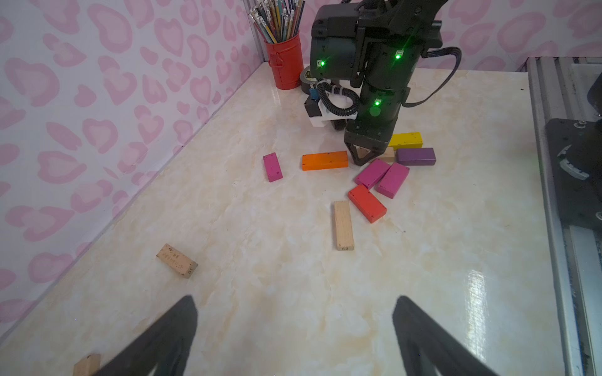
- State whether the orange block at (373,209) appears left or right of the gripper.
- Right.
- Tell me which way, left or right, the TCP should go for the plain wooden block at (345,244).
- Right.
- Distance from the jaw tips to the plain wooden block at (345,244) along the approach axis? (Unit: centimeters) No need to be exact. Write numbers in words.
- Eighteen centimetres.
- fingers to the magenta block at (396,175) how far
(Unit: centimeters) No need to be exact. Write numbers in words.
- Thirty-two centimetres.
